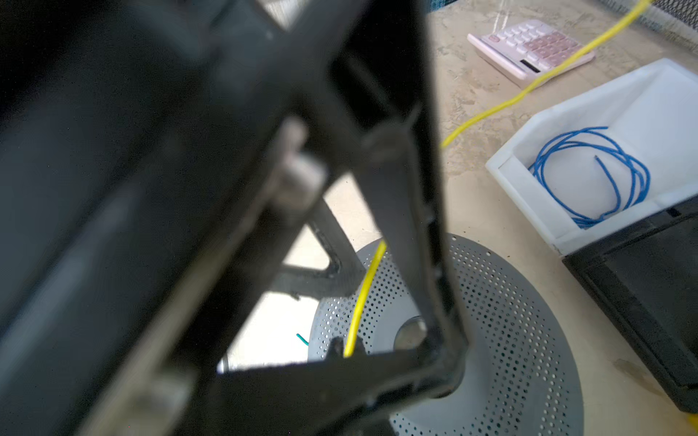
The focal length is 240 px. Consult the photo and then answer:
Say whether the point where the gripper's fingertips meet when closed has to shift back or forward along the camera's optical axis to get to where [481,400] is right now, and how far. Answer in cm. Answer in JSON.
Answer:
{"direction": "forward", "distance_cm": 8.1}

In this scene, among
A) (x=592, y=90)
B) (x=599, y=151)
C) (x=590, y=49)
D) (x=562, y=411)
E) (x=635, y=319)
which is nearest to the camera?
(x=562, y=411)

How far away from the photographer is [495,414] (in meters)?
0.17

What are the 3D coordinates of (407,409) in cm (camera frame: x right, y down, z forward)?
(4.6, 13.5, 18.1)

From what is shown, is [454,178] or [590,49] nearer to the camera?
[454,178]

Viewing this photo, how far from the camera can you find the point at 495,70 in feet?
1.29

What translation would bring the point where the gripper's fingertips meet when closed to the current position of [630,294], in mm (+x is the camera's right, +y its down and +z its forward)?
(236, 10, 107)

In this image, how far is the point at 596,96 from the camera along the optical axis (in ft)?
0.82

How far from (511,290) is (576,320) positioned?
4.02 inches

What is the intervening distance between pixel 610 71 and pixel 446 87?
8.67 inches

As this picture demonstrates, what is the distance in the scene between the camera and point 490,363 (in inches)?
7.19

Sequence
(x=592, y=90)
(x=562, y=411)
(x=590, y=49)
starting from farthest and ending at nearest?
(x=590, y=49), (x=592, y=90), (x=562, y=411)

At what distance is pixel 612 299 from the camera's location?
0.21 meters

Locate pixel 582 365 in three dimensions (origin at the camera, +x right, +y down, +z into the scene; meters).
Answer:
(0.216, 0.128, 0.223)

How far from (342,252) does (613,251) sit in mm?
252

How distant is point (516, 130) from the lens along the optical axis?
339 mm

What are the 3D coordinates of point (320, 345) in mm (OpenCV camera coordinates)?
(-21, 104, 210)

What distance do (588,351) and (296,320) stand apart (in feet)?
0.95

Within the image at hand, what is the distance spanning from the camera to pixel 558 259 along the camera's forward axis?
0.26 meters

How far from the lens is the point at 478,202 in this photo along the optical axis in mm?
306

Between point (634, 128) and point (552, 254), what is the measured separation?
17.4cm

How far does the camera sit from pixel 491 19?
449 millimetres

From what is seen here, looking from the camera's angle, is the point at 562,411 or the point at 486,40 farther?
the point at 486,40

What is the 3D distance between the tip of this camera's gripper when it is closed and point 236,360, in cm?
25.3

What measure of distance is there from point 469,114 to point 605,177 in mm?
174

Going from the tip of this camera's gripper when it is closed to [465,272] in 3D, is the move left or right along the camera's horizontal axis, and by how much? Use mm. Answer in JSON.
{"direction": "right", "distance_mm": 105}

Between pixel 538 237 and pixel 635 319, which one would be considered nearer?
pixel 635 319
